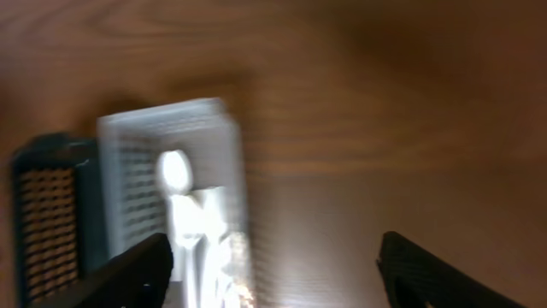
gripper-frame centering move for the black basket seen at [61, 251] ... left 0.264 meters; down 0.184 meters
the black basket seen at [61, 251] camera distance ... 0.344 meters
